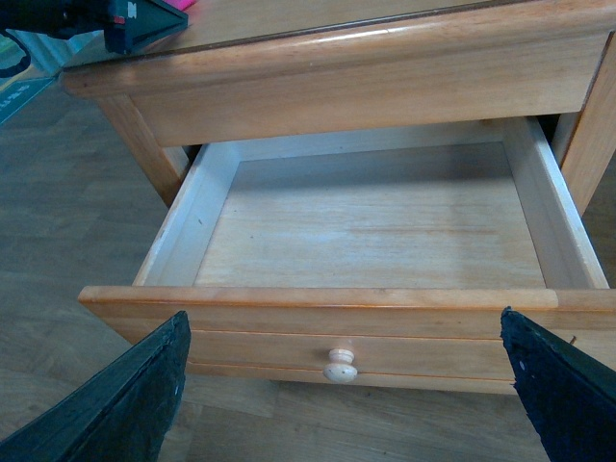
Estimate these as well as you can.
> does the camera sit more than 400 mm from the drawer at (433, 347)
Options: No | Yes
No
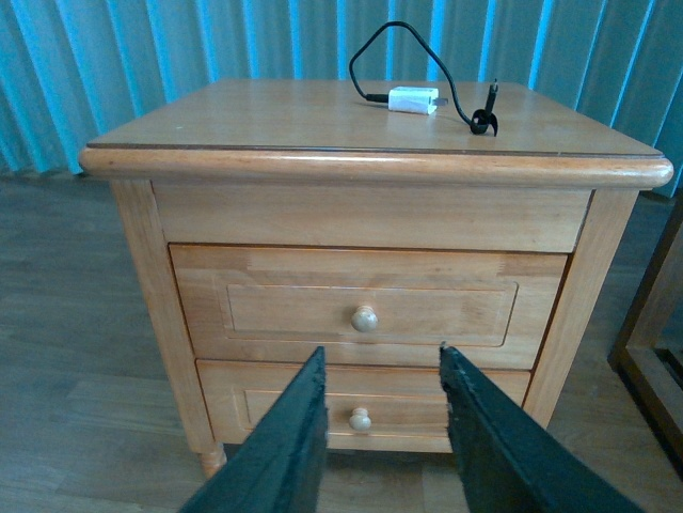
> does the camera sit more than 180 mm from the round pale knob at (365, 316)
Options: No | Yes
Yes
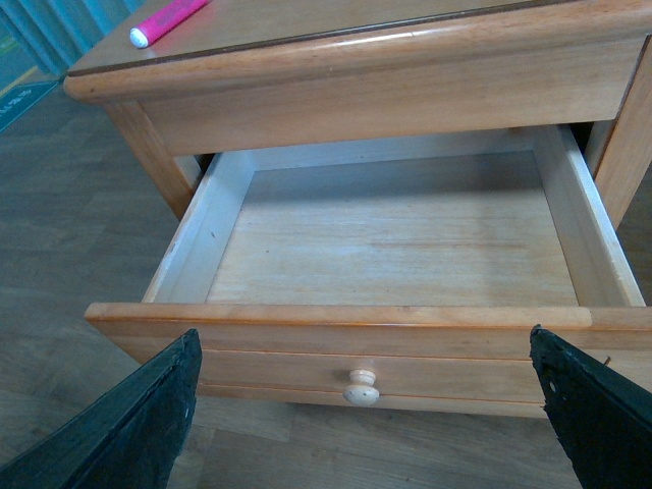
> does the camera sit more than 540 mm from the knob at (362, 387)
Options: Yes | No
No
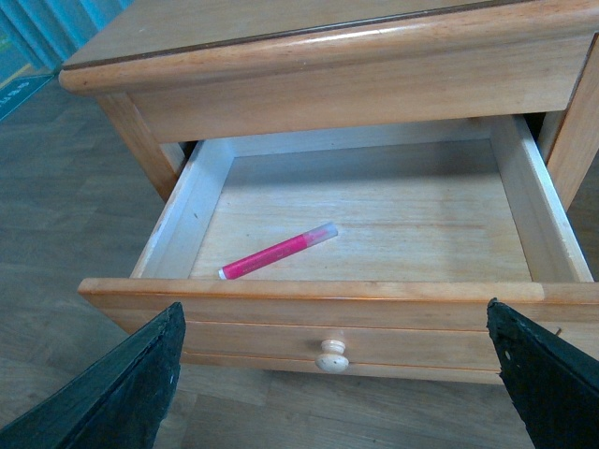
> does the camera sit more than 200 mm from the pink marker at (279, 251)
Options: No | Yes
Yes
